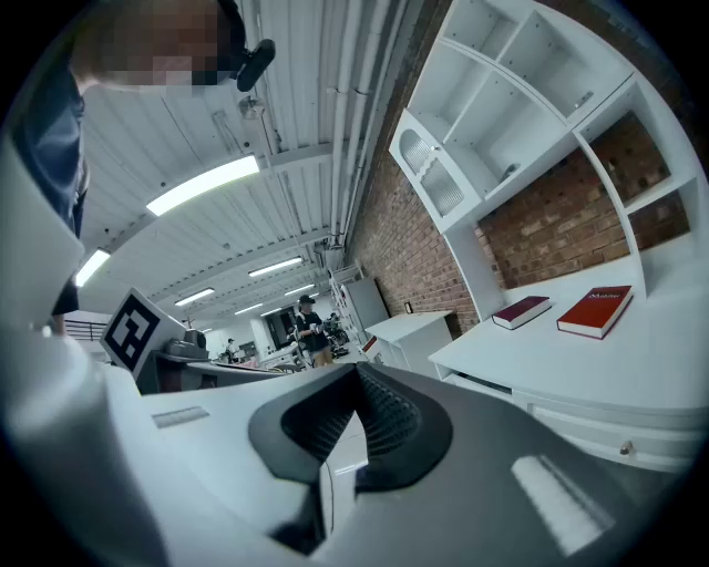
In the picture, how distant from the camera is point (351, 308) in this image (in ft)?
9.12

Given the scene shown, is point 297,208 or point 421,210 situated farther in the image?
point 297,208

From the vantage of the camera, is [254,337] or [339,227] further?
[254,337]

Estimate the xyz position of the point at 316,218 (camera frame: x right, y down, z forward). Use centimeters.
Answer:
(-79.5, -113.4, 297.6)

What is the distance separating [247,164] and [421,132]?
54.50 inches

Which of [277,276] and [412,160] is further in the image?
[277,276]

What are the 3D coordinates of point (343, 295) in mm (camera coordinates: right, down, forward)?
(-266, 293, 3002)

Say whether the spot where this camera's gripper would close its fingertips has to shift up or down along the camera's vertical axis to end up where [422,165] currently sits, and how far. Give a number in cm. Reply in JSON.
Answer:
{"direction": "up", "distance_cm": 63.5}

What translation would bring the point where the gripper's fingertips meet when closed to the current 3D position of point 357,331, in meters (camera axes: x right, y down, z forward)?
(-0.016, 0.841, 2.641)

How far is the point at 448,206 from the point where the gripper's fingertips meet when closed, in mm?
831

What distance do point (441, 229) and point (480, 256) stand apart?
0.28 meters

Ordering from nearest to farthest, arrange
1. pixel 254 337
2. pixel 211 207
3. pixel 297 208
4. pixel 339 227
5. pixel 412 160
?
pixel 412 160
pixel 211 207
pixel 297 208
pixel 339 227
pixel 254 337

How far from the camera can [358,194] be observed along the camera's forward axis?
2255 millimetres

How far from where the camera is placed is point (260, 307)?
4573mm

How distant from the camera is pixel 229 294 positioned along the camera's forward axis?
424.6 cm

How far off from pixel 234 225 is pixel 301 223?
1176mm

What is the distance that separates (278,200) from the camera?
215.7 centimetres

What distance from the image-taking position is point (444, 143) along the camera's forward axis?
55.9 cm

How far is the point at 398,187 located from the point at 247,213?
83.05 inches

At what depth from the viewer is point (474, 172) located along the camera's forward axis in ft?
1.83

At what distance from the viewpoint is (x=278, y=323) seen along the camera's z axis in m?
4.58

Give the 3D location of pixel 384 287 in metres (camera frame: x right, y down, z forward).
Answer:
(0.428, 0.136, 2.676)

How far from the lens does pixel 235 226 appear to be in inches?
86.63

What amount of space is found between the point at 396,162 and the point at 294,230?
7.449 ft

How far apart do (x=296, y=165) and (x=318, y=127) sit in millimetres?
467

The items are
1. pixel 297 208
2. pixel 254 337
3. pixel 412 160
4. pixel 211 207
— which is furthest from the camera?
pixel 254 337

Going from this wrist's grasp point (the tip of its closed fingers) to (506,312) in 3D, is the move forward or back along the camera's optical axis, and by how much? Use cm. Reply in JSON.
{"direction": "forward", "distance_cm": 45.6}
